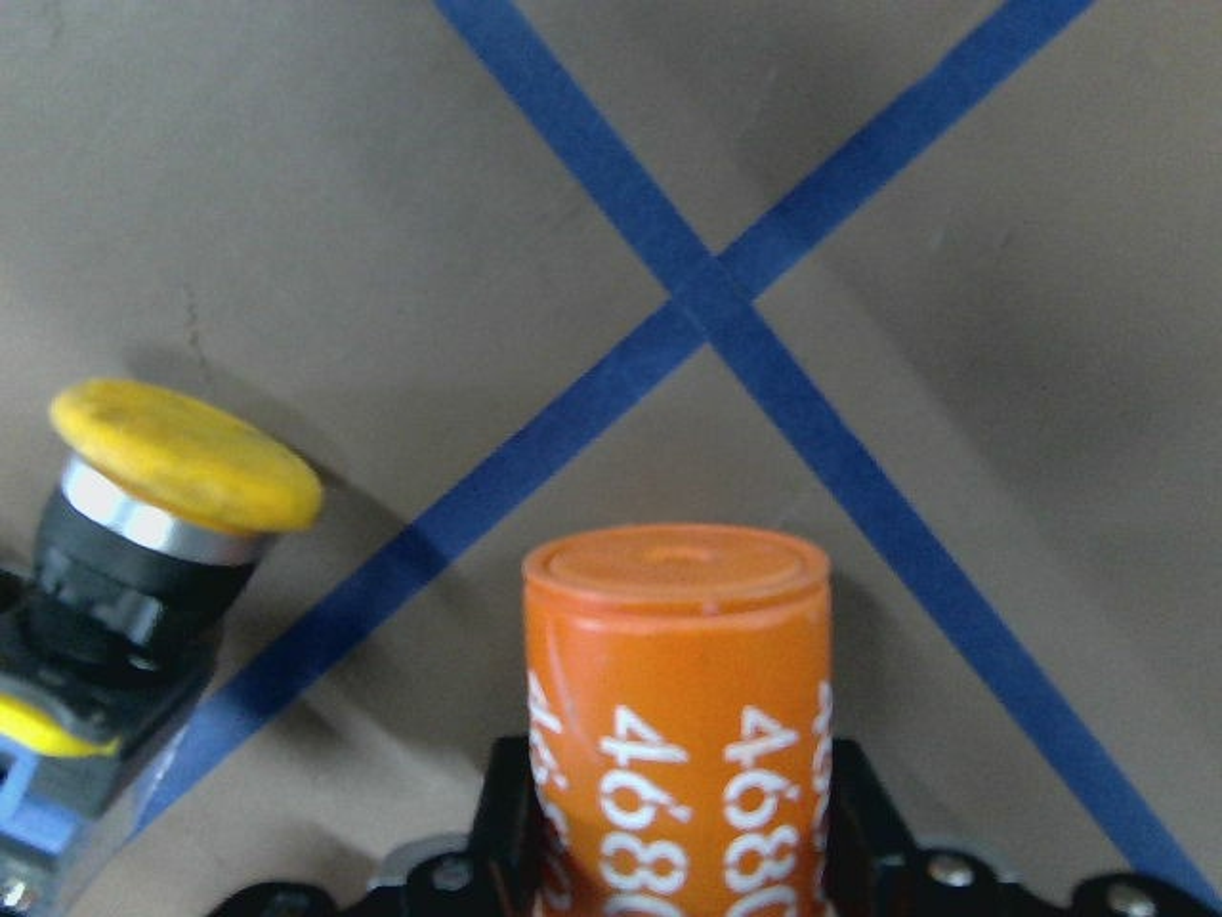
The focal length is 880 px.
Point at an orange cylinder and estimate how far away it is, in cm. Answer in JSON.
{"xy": [680, 639], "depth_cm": 11.8}
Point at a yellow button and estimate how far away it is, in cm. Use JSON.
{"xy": [184, 457], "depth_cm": 11.6}
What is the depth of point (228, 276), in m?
0.145
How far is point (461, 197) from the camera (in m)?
0.146
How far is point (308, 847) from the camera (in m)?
0.159
